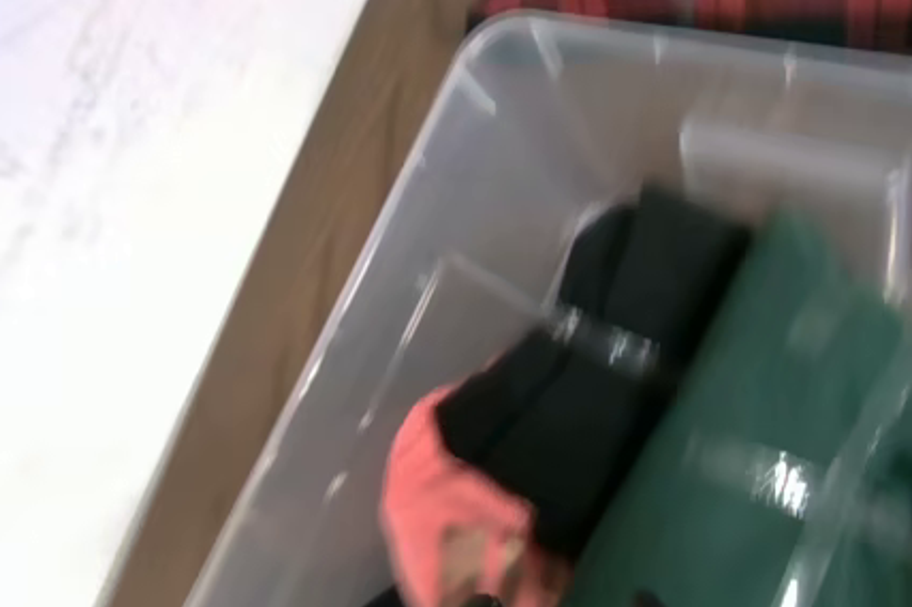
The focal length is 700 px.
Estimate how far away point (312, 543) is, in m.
0.305
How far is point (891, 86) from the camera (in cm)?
22.2
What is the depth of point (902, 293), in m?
0.318
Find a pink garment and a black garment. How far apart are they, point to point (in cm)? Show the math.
Pink garment: pixel (458, 522), depth ≈ 31.0 cm
Black garment: pixel (547, 422), depth ≈ 30.2 cm
Gap across the image ≈ 6.1 cm
Depth gap = 31.0 - 30.2 = 0.8 cm
Straight-line distance = √(gap across the image² + depth gap²) = √(6.1² + 0.8²) = 6.2 cm
